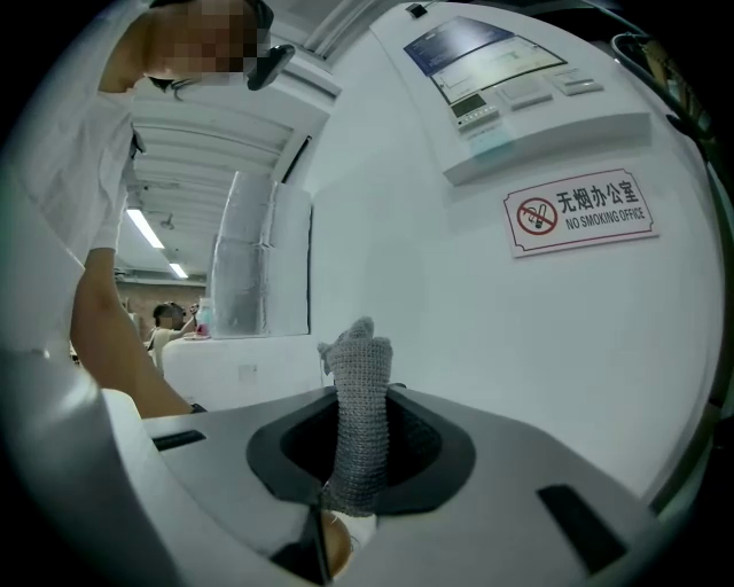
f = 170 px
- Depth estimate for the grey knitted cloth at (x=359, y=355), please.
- 8.6 cm
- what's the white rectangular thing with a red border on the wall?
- a no smoking sign
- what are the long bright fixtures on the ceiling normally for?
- They're normally used to light up the room.
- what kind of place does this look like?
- It looks like an indoor office or workspace with white walls and a white ceiling.
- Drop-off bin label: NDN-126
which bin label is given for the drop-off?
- The drop-off bin label is NDN-126.
